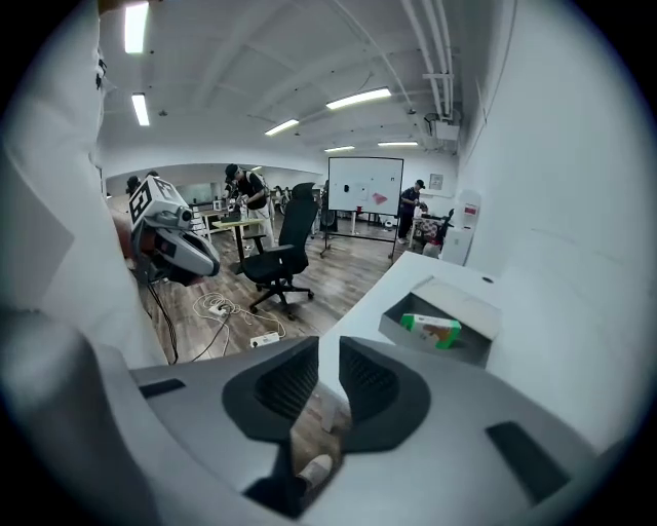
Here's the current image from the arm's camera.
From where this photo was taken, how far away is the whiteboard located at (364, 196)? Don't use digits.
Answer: Eight feet.
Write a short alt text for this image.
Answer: Gripper's view of a busy workspace
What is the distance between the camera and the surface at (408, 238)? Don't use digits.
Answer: Thirteen feet.
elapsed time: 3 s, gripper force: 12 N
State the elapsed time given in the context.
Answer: 3 s
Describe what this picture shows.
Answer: A fisheye view over a dark two-fingered gripper shows a workspace with a white table holding an open box, a black office chair, a whiteboard on a stand and people working in the background.
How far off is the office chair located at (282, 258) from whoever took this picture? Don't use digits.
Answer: Four feet.
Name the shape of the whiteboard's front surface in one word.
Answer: Rectangular
